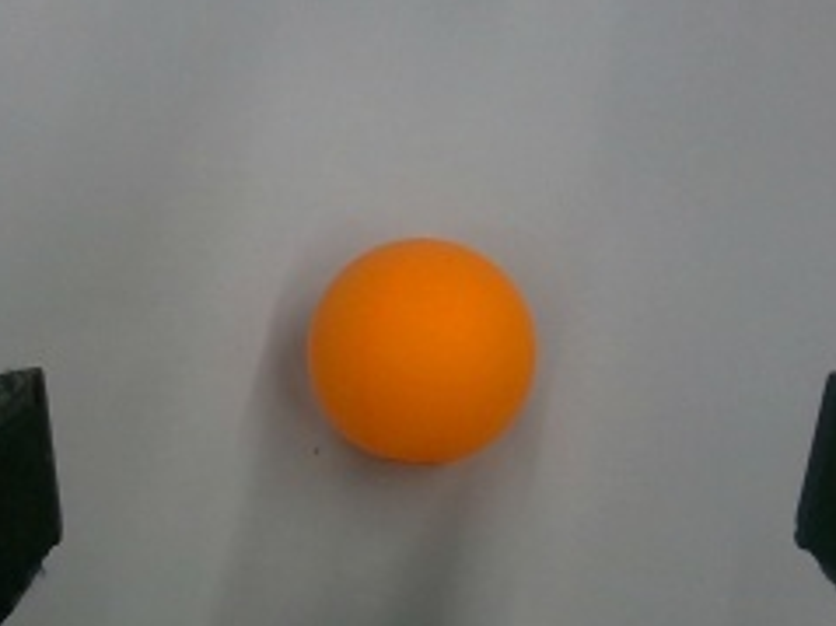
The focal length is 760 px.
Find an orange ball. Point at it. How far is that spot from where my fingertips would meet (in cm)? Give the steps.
Where the fingertips would meet: pixel (425, 397), depth ≈ 11.4 cm
Orange ball: pixel (418, 330), depth ≈ 12.2 cm
Ahead = object depth - fingertip depth = 12.2 - 11.4 = 0.8 cm
Right of the fingertips ≈ 0.0 cm
Down from the fingertips ≈ -1.0 cm
Distance = √(ahead² + right² + down²) = √(0.8² + 0.0² + (-1.0)²) = 1.3 cm
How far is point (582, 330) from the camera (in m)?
0.164
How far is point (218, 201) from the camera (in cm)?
16.5
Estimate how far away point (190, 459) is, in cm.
15.2
